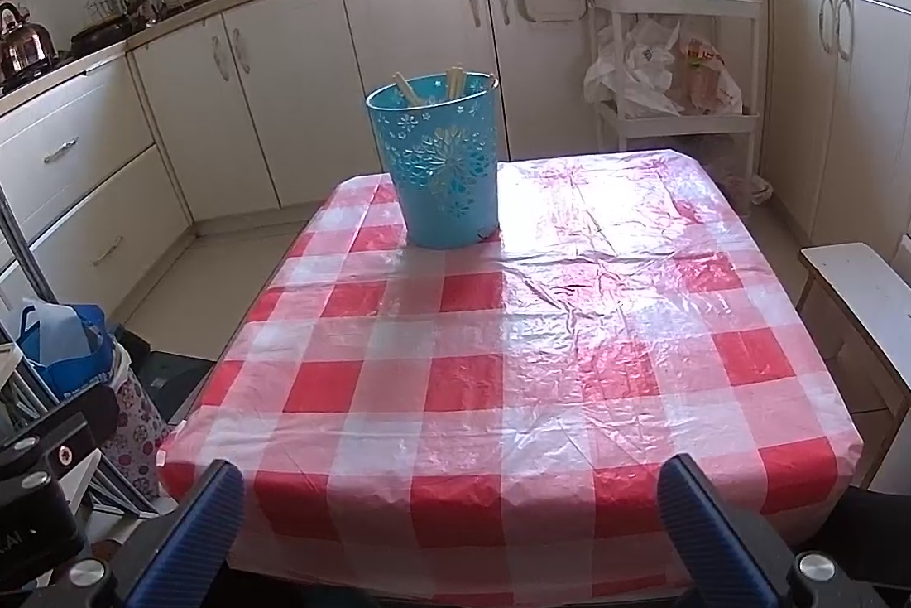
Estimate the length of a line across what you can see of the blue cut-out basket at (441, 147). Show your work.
Real size ≈ 10.9 cm
Edge pixels: (384, 163), (496, 160)
Size in the image = √((496 − 384)² + (163 − 160)²) = 112 px
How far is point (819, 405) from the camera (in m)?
0.283
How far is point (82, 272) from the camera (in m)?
1.122
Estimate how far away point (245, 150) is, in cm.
142.4
